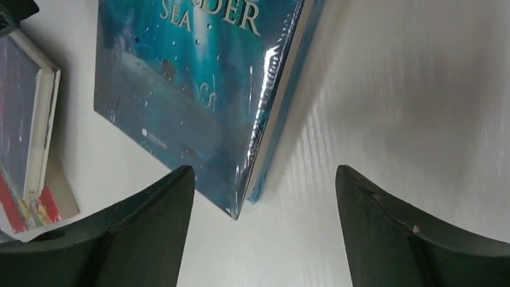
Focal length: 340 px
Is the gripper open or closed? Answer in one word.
Open
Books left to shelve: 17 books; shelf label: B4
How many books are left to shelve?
17 books
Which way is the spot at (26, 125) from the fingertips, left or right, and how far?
Something like 0.232 m to the left.
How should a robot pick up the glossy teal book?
Grip it firmly across its closed covers so that it doesn't slip or fall open.
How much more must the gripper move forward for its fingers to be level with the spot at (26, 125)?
0.125 m along the approach axis.
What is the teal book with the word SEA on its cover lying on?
A pale, flat surface
